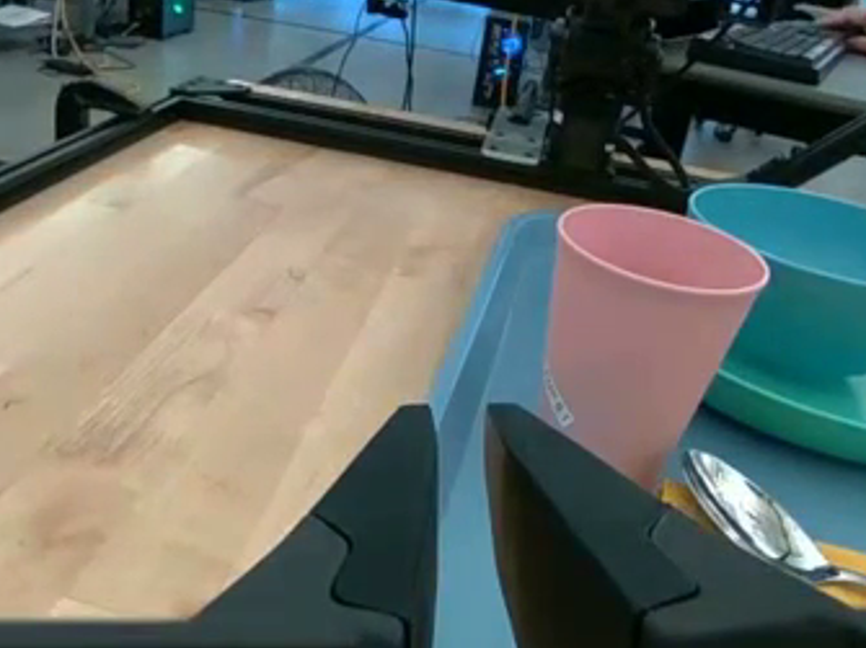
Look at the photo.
To line the gripper up with the spoon, it should move one hundred thirty-six millimetres to the right and one hundred forty millimetres down.
The depth of the spoon is three hundred twenty-one millimetres.
